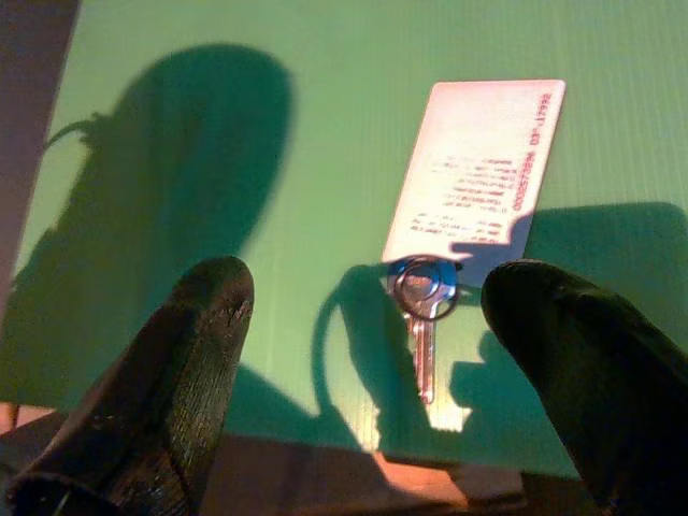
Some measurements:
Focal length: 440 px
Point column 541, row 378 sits 9 centimetres from the camera.
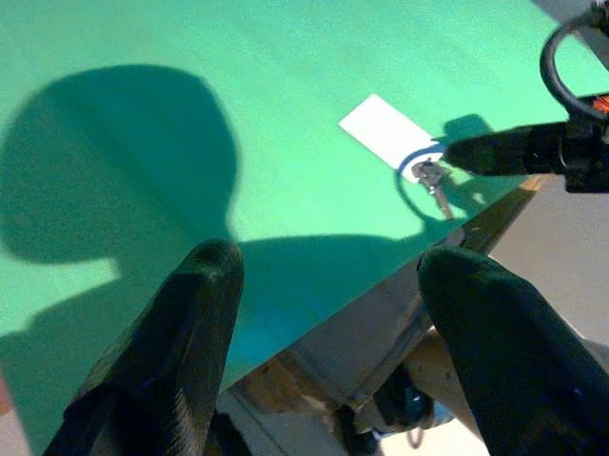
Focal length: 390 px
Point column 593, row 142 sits 20 centimetres from the camera.
